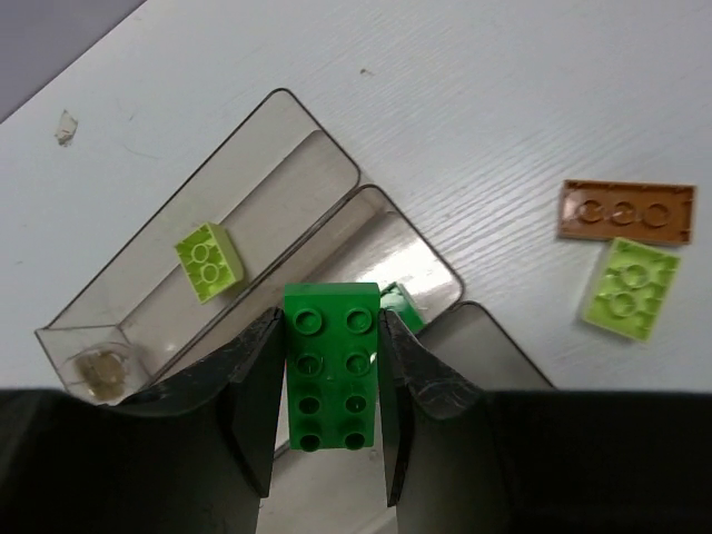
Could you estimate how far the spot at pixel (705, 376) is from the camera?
Along the camera's viewing axis, the spot at pixel (705, 376) is 231 mm out.
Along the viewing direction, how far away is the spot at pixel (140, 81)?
The depth at the spot at pixel (140, 81) is 353 mm.
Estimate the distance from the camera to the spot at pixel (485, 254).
The distance from the camera to the spot at pixel (485, 254) is 268 mm.
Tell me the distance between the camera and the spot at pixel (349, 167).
From the lens, the spot at pixel (349, 167) is about 296 mm away.
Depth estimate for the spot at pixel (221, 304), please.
The distance between the lens and the spot at pixel (221, 304) is 318 mm.
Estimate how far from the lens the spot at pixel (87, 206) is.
The camera sees the spot at pixel (87, 206) at a depth of 361 mm.
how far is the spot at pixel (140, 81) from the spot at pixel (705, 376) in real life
The real-world distance between the spot at pixel (705, 376) and the spot at pixel (140, 81) is approximately 435 mm.
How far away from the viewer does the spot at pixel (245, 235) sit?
Relative to the camera, the spot at pixel (245, 235) sits at a depth of 315 mm.
